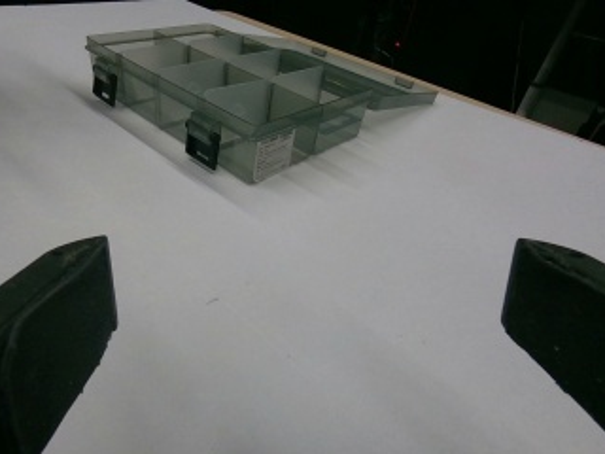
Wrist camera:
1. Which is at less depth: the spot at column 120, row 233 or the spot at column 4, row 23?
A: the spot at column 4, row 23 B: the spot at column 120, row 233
B
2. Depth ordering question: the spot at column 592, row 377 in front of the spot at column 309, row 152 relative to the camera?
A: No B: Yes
B
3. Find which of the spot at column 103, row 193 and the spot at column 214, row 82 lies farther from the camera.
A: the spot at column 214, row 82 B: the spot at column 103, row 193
A
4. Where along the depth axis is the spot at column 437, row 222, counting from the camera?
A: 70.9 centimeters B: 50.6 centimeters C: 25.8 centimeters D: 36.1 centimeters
C
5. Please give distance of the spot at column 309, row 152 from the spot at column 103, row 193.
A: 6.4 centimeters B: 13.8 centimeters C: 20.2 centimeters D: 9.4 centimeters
B
